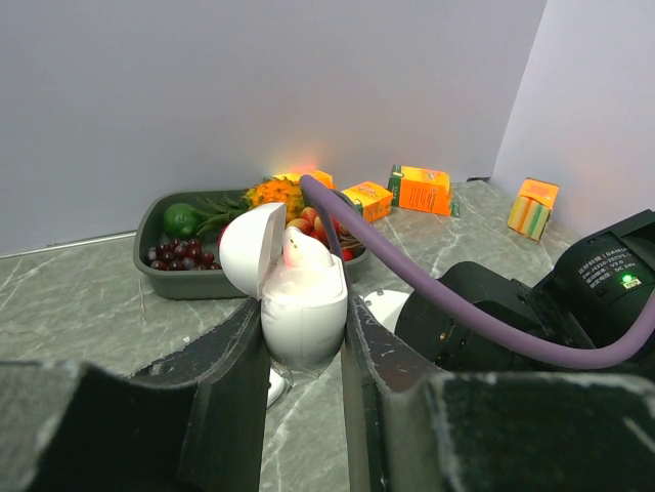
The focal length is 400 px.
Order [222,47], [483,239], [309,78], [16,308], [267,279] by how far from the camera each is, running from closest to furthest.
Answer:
[267,279], [16,308], [222,47], [309,78], [483,239]

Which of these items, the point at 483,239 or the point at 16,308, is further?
the point at 483,239

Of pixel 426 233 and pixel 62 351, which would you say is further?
pixel 426 233

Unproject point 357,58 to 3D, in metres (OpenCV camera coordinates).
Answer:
(0.059, -0.353, 0.743)

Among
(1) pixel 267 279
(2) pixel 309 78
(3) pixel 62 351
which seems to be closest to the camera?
(1) pixel 267 279

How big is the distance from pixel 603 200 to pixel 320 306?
90.3 cm

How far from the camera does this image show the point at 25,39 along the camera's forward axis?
533 millimetres

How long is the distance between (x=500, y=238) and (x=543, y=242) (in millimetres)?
86

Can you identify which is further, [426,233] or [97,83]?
[426,233]

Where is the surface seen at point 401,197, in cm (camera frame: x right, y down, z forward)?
(16.0, -10.8, 84.9)

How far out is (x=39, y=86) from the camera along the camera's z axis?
567mm

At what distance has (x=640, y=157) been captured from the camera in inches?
28.69

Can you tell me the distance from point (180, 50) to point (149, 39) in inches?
1.77

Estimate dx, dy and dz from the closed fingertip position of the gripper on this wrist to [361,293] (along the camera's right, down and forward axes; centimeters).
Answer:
(6.1, 5.2, 47.1)

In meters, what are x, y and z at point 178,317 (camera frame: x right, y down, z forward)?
(-0.204, 0.095, 0.552)

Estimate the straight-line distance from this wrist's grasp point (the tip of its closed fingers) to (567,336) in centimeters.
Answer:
16.6

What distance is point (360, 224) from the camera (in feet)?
0.454

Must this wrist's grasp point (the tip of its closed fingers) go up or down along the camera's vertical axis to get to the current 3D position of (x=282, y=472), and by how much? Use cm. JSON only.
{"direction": "down", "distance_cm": 20.0}

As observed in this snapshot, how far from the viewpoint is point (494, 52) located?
850 millimetres

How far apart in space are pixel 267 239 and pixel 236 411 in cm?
4.7

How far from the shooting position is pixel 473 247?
0.750 m

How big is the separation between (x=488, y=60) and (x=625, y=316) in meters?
0.816

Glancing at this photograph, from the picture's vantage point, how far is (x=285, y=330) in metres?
0.104

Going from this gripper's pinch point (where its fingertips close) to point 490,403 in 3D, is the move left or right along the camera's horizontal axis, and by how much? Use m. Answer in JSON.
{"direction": "right", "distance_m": 0.019}

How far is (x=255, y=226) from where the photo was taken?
0.109 meters

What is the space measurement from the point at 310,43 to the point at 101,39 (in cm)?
32.5

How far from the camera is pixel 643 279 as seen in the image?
20.3 cm
